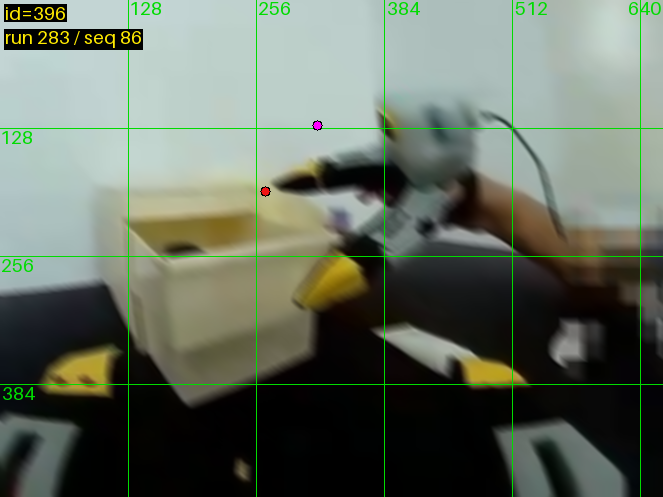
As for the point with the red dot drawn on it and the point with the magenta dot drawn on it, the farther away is the point with the magenta dot drawn on it.
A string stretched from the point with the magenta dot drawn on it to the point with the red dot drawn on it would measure 28 centimetres.
